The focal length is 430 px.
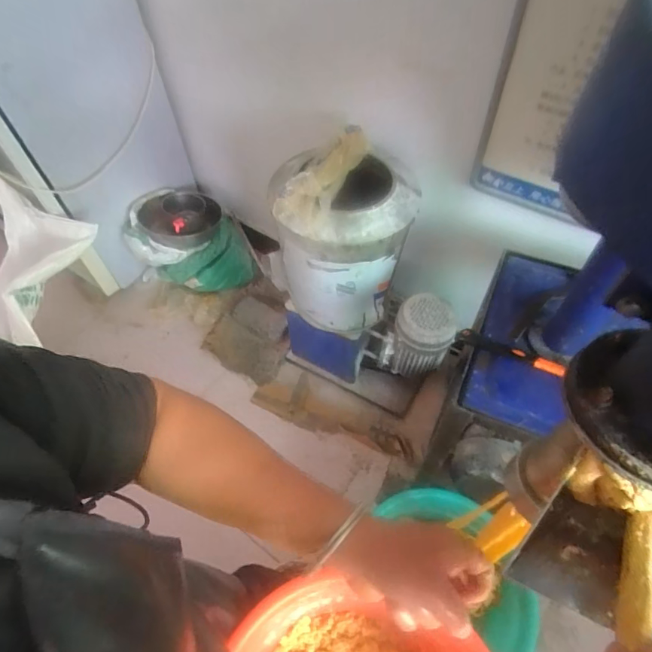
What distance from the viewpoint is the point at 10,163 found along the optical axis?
1.425 metres

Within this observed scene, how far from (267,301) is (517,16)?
127.8 cm

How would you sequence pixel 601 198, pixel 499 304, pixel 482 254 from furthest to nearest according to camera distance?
pixel 482 254, pixel 499 304, pixel 601 198

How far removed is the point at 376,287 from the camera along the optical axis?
3.806 ft

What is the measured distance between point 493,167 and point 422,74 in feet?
0.907

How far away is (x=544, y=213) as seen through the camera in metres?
1.011

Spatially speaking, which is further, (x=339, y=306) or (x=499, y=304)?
(x=339, y=306)

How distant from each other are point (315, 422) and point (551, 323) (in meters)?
0.874

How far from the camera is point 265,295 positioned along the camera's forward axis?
1.818 meters

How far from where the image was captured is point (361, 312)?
124.0 cm

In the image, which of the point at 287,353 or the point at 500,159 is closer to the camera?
the point at 500,159

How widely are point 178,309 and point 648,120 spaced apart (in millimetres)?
1902

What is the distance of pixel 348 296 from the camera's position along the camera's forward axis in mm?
1136

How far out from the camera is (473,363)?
814 millimetres

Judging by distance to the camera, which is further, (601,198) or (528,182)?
(528,182)

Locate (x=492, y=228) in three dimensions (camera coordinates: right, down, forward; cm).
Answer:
(44.5, -26.2, 114.9)

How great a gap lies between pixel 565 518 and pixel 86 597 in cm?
35.2

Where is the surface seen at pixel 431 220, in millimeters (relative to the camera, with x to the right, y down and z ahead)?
(306, -306, 1240)

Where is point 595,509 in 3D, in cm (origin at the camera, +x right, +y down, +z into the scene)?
(23.4, 15.9, 36.9)

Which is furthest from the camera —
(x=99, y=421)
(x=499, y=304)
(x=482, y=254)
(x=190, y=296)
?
(x=190, y=296)

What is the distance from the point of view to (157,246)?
1733 mm

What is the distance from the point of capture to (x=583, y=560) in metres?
0.331

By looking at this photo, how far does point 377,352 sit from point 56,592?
4.174 feet
